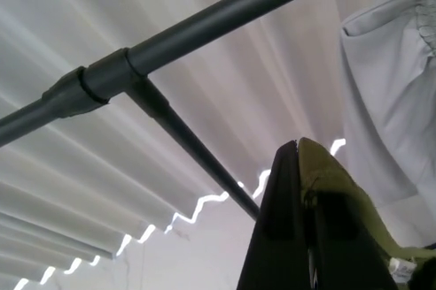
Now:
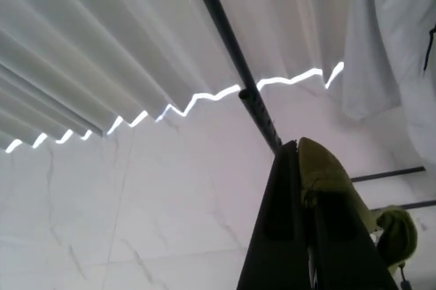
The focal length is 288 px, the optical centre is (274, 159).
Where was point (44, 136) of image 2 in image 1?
[52, 269]
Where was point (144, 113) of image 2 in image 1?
[152, 227]
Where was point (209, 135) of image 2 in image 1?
[221, 238]
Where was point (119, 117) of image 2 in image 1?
[126, 235]
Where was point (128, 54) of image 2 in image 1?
[129, 178]
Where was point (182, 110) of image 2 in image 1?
[189, 216]
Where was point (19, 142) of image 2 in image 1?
[26, 281]
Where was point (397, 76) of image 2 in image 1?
[411, 178]
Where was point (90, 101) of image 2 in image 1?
[96, 227]
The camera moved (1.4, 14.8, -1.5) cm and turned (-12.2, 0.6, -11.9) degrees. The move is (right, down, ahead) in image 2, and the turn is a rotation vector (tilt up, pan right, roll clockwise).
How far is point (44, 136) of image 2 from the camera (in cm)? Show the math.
Same point in image 1: (52, 269)
Lens distortion: too large to triangulate
Depth by eye ≈ 173.9 cm
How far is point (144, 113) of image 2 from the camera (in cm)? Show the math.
Same point in image 1: (152, 227)
Lens distortion: small
Corrected for the turn = (152, 227) rotated by (12.2, -0.6, 11.9) degrees = (146, 139)
Shift in y = 139 − 113 = 26 px
Pixels from centre = 139 − 159 = -20 px
Depth = (focal length × move down − pixels from centre × move ahead) / shift = (288 × 14.8 − (-20) × (-1.5)) / 26 = (4262.4 − 30) / 26 = 4232.4 / 26 = 162.8 cm
